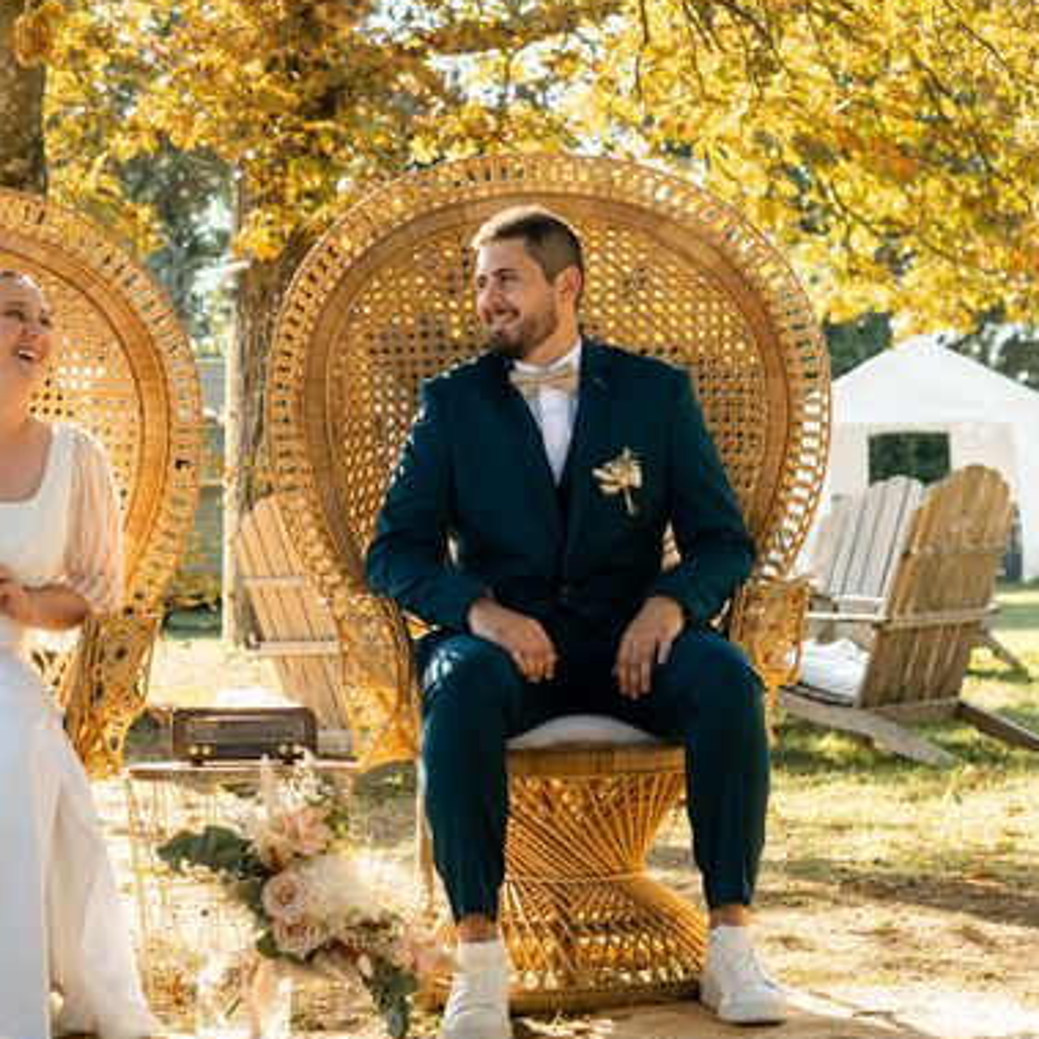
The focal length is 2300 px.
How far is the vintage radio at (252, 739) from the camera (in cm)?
413.7
